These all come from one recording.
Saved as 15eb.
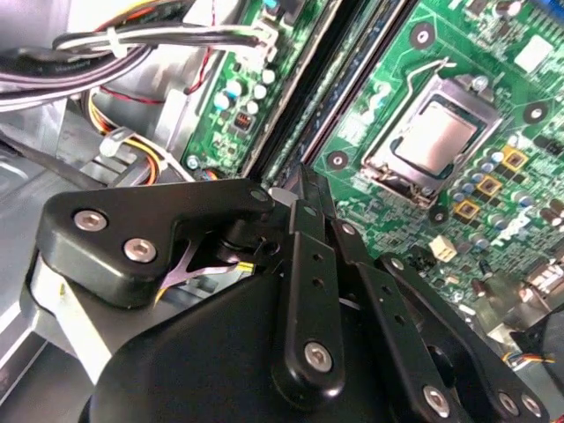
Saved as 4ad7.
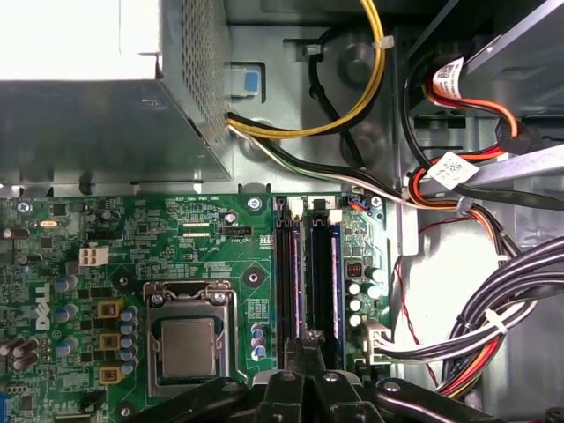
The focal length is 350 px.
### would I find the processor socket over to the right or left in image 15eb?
Right

